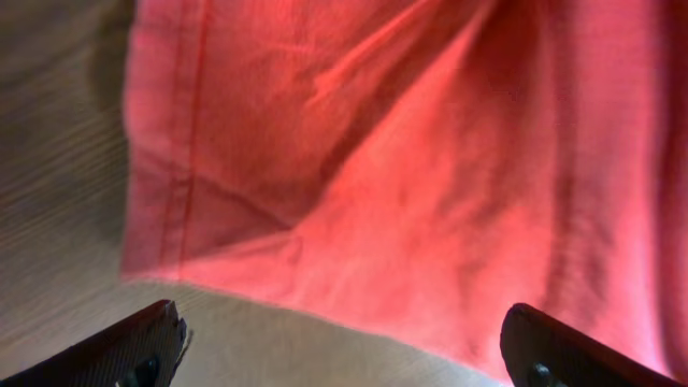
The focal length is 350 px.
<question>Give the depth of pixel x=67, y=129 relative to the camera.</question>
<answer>Approximately 11.2 cm.</answer>
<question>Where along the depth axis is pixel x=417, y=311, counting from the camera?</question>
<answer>Approximately 15.9 cm.</answer>
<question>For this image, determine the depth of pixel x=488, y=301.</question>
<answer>Approximately 16.4 cm.</answer>
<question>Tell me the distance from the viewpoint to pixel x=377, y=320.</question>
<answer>Approximately 15.6 cm.</answer>
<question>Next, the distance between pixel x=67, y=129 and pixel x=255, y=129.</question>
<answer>Approximately 6.0 cm.</answer>
